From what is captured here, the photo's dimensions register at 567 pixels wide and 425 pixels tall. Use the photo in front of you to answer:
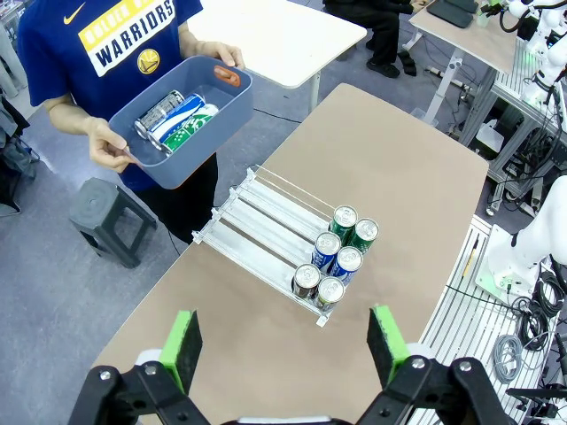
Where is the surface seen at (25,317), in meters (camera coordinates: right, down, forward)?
(-1.717, 0.594, 1.500)

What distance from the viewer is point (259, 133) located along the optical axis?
6.602 ft

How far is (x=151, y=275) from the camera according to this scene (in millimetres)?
1671

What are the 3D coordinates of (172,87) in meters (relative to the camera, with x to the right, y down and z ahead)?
(-0.273, -0.323, 0.661)

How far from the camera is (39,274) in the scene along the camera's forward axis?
5.343 feet

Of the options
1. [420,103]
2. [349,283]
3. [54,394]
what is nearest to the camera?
[349,283]

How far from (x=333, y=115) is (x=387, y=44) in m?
1.626

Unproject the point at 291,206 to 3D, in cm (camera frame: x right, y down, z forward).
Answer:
(0.6, -5.0, 82.3)

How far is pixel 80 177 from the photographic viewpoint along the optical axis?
76.52 inches

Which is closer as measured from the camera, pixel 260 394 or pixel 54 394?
pixel 260 394

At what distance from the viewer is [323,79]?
230.6cm

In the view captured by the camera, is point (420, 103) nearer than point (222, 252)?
No

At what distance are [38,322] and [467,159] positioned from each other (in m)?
2.380

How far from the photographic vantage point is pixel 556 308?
0.811 meters

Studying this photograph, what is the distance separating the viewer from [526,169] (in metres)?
1.718

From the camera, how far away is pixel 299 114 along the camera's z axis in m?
2.085

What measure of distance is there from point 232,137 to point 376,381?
5.676 feet

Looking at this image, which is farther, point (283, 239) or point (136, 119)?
point (283, 239)

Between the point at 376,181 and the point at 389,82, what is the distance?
1.892 m

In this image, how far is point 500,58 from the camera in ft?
3.630

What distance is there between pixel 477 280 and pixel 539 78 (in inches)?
46.18

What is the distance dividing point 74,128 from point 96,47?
183 millimetres

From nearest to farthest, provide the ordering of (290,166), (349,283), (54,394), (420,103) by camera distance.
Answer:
(349,283) < (290,166) < (54,394) < (420,103)
